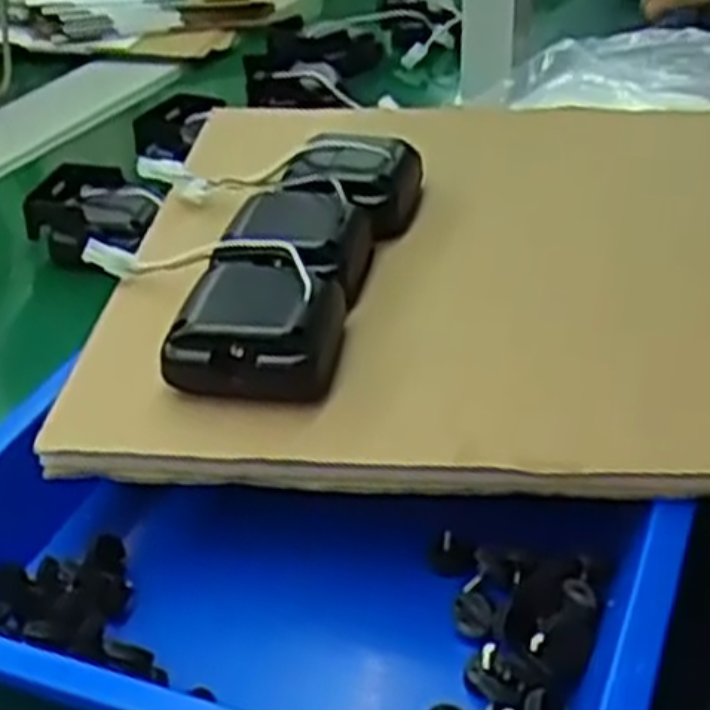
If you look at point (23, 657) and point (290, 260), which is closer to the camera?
point (23, 657)

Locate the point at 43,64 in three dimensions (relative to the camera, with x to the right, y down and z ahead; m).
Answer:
(-0.285, -0.266, 1.061)

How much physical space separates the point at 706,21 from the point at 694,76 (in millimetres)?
67

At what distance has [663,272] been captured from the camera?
0.86 meters

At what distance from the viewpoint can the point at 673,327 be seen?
91.5 centimetres

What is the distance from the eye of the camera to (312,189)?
56.9cm

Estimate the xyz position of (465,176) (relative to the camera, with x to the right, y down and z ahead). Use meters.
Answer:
(0.069, -0.112, 0.744)

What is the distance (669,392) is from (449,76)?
0.32 m

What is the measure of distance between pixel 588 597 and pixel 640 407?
56.9cm

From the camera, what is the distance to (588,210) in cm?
78.5

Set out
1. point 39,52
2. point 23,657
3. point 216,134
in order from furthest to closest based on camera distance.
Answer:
point 39,52 → point 216,134 → point 23,657

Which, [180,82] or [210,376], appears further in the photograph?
[180,82]

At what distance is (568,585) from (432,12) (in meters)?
0.71

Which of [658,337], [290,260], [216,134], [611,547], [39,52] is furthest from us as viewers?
[39,52]

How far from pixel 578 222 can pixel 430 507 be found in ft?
1.30

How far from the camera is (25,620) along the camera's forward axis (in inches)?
16.80

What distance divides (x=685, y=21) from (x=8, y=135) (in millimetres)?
551

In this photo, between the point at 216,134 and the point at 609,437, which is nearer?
the point at 216,134

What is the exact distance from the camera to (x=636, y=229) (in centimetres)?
81.0

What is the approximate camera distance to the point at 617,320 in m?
0.90

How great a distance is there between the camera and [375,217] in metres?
0.57

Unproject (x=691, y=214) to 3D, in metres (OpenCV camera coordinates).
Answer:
(0.221, -0.093, 0.801)

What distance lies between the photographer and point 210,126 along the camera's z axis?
0.77 m
